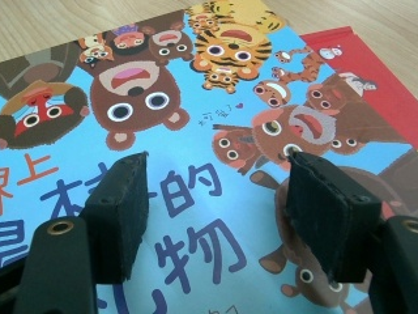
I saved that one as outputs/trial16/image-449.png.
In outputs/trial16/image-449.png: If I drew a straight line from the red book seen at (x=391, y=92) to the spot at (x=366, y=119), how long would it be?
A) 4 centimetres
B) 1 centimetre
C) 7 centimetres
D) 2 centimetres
A

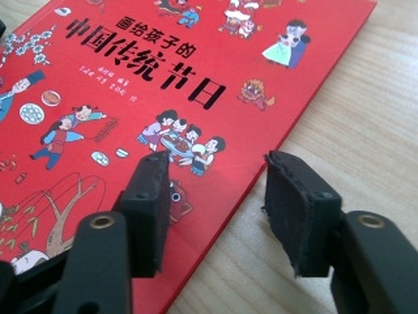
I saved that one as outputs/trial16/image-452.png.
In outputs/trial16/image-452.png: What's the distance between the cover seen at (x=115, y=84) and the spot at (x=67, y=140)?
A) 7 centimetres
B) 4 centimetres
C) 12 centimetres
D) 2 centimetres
B

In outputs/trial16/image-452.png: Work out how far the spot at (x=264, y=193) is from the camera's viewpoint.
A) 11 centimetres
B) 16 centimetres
A

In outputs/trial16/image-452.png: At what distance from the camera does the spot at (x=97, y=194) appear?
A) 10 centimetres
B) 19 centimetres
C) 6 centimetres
A

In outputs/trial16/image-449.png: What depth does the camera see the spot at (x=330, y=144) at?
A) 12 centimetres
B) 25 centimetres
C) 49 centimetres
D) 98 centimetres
A

